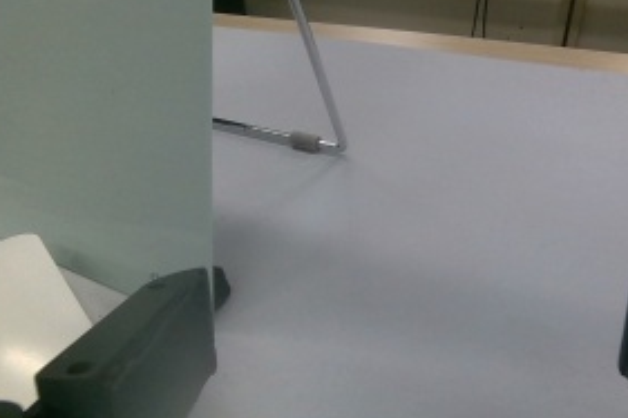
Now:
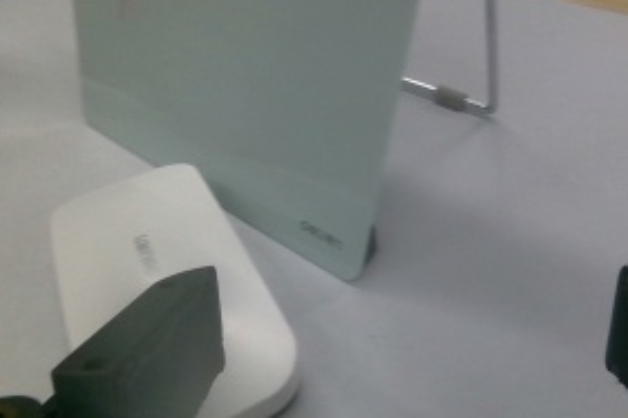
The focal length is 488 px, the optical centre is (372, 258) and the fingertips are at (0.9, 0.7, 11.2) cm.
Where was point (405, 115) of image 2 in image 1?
[259, 160]
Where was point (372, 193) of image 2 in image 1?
[204, 230]
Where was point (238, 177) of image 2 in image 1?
[82, 238]
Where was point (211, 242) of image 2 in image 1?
[45, 306]
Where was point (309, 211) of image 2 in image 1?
[151, 259]
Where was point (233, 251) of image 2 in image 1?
[72, 312]
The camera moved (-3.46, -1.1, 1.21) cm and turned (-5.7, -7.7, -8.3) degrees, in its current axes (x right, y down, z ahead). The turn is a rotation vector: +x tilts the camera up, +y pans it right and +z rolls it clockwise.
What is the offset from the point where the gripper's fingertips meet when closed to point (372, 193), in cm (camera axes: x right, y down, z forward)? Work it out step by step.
Match in image 1: (204, 230)
Lens distortion: small
Without the rotation = (204, 230) rotated by (5.7, 7.7, 8.3) degrees = (282, 164)
Parallax in x = 282 - 372 = -90 px
Pixels from centre = 282 - 372 = -90 px
Depth = (focal length * move right - pixels from centre * move ahead) / parallax = (488 * (-3.46) - (-90) * 1.21) / (-90) = (-1688.48 - (-108.9)) / (-90) = -1579.58 / (-90) = 17.6 cm
Right of the camera = (x - centre x) * depth / focal length = (372 - 372) * 17.6 / 488 = 0.0 cm
Down from the camera = (y - centre y) * depth / focal length = (193 - 258) * 17.6 / 488 = -2.3 cm
Offset = (right, down, depth) - fingertips = (0.0, -2.3, 17.6) - (0.9, 0.7, 11.2) = (-0.9, -3.0, 6.4) cm
Between the fingers? no
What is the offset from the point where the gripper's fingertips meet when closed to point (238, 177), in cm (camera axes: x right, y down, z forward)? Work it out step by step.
Match in image 1: (82, 238)
Lens distortion: small
Without the rotation = (82, 238) rotated by (5.7, 7.7, 8.3) degrees = (170, 157)
Parallax in x = 170 - 238 = -68 px
Pixels from centre = 170 - 372 = -202 px
Depth = (focal length * move right - pixels from centre * move ahead) / parallax = (488 * (-3.46) - (-202) * 1.21) / (-68) = (-1688.48 - (-244.42)) / (-68) = -1444.06 / (-68) = 21.2 cm
Right of the camera = (x - centre x) * depth / focal length = (238 - 372) * 21.2 / 488 = -5.8 cm
Down from the camera = (y - centre y) * depth / focal length = (177 - 258) * 21.2 / 488 = -3.5 cm
Offset = (right, down, depth) - fingertips = (-5.8, -3.5, 21.2) - (0.9, 0.7, 11.2) = (-6.7, -4.2, 10.0) cm
Between the fingers? no
